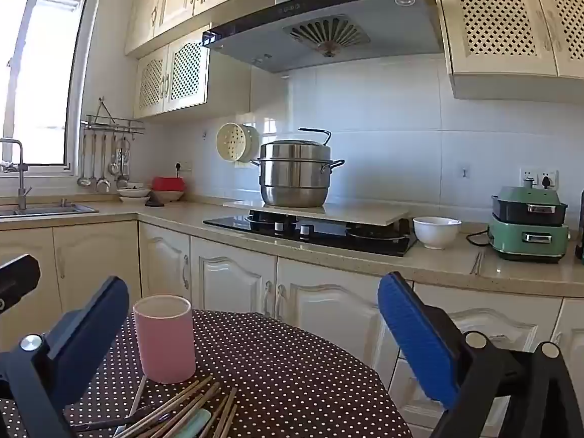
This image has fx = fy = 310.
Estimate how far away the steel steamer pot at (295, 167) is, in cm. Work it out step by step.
True span ≈ 28.7 cm
Edges: (260, 189), (330, 158)
Apparent span = √((330 - 260)² + (189 - 158)²) = 77 px
Distance = focal length · true span / apparent span = 310 · 28.7 / 77 = 115.5 cm
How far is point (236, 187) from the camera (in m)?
1.783
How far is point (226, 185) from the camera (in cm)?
183.1
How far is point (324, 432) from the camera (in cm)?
26.5
